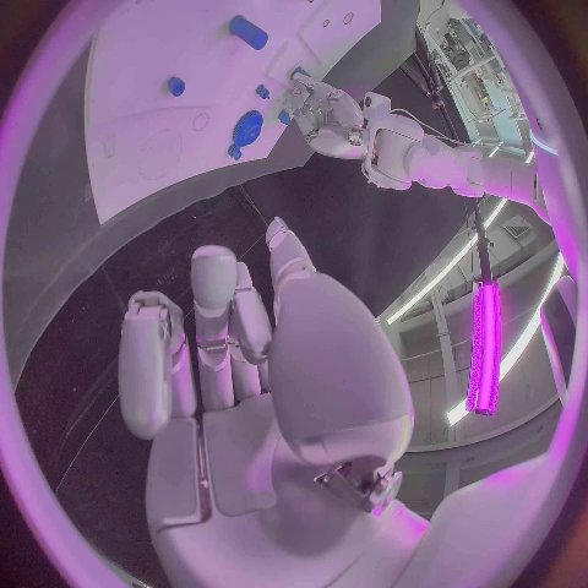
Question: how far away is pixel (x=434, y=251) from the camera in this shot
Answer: Roughly 99.9 cm.

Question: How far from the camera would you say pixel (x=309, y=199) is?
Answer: Roughly 96.4 cm.

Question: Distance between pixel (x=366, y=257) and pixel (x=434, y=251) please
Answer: Roughly 61.2 cm.

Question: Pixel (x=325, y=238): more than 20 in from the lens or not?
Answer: Yes.

